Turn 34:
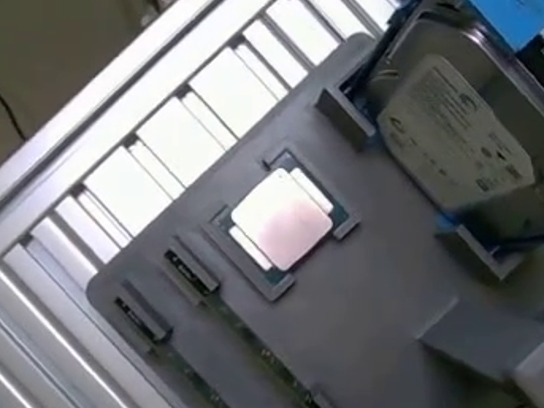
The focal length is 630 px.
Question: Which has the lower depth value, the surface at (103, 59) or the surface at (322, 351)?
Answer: the surface at (322, 351)

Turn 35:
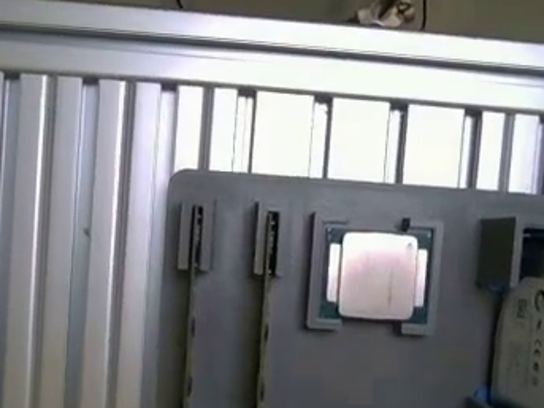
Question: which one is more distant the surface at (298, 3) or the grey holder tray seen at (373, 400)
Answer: the surface at (298, 3)

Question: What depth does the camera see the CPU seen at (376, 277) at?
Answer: about 30.8 cm

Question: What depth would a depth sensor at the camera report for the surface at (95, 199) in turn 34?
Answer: about 34.4 cm

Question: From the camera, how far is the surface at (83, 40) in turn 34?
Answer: about 118.5 cm

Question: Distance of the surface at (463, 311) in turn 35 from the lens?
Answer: about 32.4 cm

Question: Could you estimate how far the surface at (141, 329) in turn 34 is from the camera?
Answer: about 30.9 cm

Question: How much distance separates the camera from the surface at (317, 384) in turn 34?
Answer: about 33.0 cm

